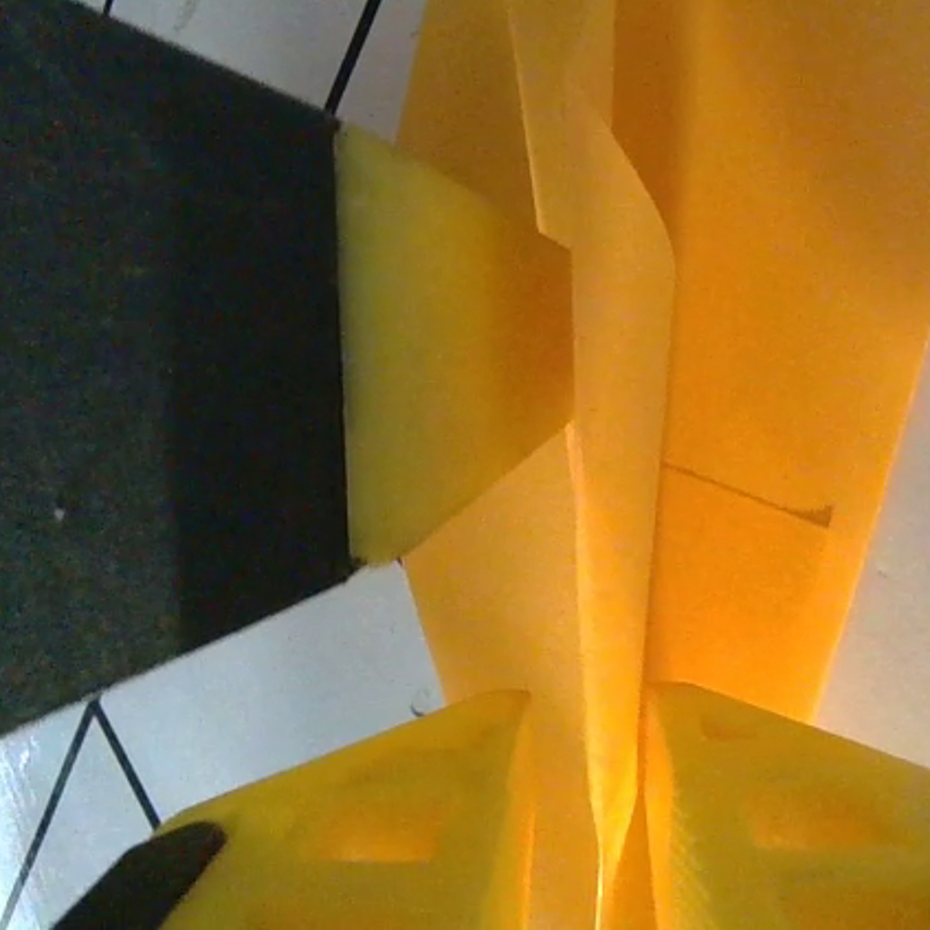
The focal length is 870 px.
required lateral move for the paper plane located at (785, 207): right
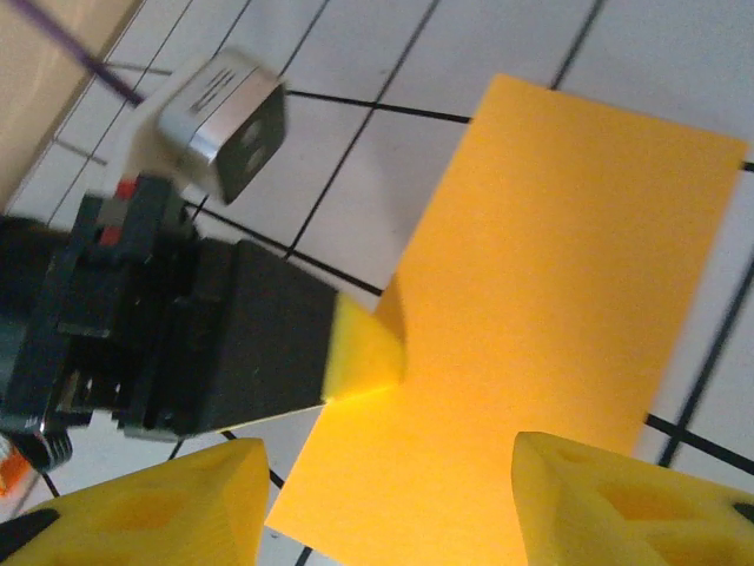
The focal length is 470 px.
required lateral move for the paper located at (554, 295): right
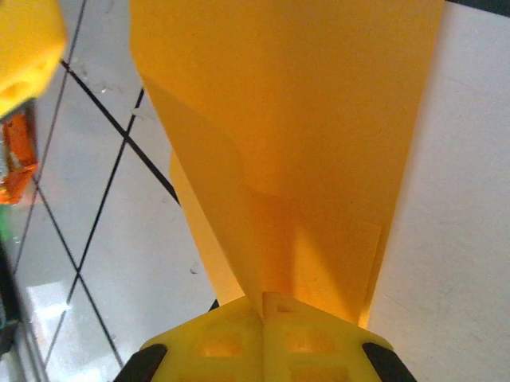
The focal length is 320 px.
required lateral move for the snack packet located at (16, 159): left
